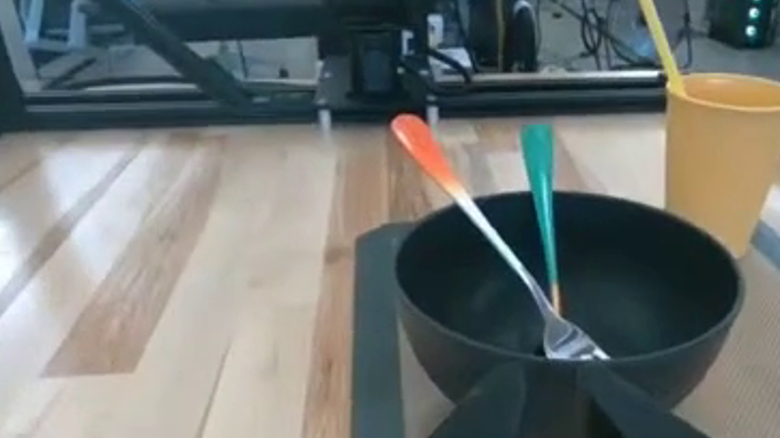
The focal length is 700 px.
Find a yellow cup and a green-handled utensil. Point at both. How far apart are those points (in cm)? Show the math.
Yellow cup: at (729, 121), depth ≈ 39.2 cm
Green-handled utensil: at (538, 138), depth ≈ 36.2 cm
Difference in the image plane ≈ 11.1 cm
Depth difference = 39.2 - 36.2 = 3.0 cm
Total distance = √(difference in the image plane² + depth difference²) = √(11.1² + 3.0²) = 11.5 cm
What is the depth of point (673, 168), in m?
0.435
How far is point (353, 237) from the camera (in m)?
0.473
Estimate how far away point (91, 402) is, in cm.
32.1
